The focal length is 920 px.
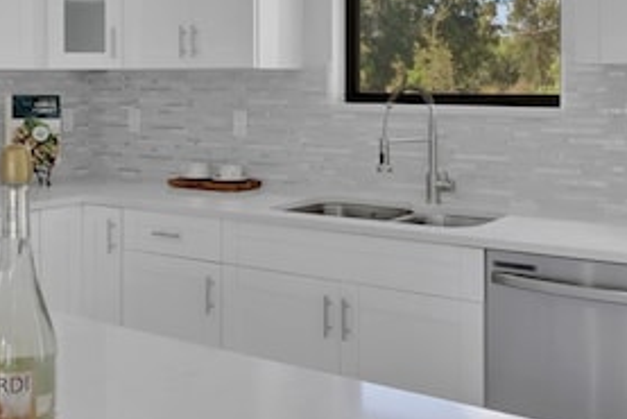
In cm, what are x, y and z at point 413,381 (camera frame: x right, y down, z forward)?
(30, 52, 292)

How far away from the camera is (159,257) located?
3.46 meters

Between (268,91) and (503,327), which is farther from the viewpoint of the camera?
(268,91)

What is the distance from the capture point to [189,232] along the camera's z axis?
338 cm

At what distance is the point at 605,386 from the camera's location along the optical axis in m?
2.63

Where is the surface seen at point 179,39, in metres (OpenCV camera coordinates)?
(-0.55, -0.69, 3.70)

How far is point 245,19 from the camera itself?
3531 millimetres

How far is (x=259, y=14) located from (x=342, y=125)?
56 cm

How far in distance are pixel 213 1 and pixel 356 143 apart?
2.64 ft

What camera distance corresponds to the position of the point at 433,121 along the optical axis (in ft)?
11.1

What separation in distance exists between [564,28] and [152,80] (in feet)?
6.38

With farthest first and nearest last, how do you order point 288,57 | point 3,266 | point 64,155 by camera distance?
1. point 64,155
2. point 288,57
3. point 3,266

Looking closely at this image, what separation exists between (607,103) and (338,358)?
124cm

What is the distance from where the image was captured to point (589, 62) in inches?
112

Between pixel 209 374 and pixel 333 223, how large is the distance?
5.55 ft

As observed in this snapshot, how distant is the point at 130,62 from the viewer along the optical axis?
12.5ft

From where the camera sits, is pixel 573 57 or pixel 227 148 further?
pixel 227 148

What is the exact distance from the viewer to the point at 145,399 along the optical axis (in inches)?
49.4

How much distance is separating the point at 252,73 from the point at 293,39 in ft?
0.99

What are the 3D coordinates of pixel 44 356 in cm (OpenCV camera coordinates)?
(-30, 16, 102)

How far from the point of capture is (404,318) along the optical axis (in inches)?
115

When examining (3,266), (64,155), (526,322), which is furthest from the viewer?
(64,155)

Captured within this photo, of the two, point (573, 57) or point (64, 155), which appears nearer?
point (573, 57)
